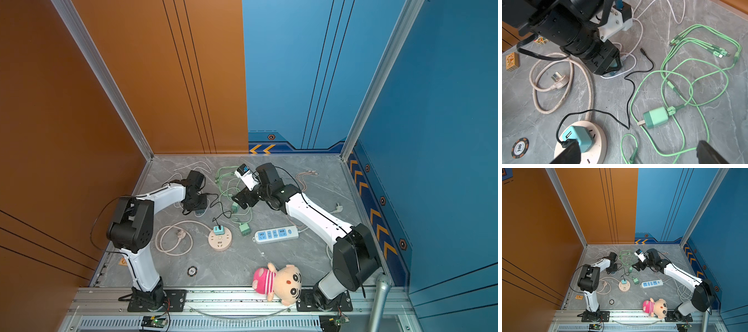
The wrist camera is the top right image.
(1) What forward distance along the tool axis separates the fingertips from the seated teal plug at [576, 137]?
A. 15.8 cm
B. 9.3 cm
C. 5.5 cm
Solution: B
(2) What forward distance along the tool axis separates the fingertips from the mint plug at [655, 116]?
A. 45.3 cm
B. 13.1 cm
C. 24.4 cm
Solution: B
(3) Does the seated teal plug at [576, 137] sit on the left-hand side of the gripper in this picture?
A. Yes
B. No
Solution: A
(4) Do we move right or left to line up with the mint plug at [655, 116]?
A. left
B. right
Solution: B
